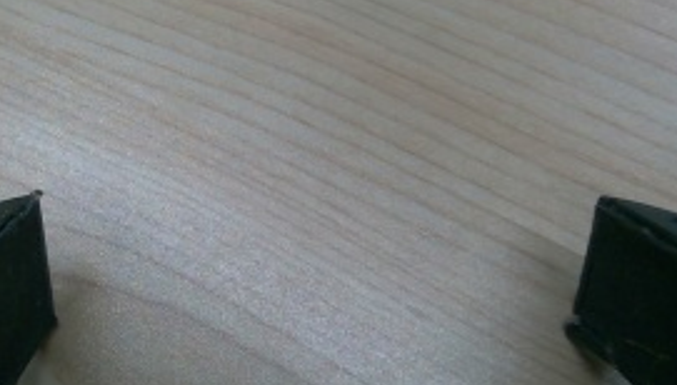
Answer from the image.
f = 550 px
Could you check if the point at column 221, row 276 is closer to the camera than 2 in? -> no
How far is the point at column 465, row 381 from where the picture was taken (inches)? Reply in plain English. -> Close to 4.2 in.
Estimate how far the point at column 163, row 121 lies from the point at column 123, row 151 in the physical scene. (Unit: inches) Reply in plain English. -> I get 0.4 in.
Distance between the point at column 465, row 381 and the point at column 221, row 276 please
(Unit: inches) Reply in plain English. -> approx 2.0 in
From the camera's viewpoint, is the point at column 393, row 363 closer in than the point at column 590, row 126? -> yes
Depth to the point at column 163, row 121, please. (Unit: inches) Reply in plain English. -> About 4.7 in from the camera.
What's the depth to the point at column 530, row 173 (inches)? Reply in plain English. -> Around 5.0 in.
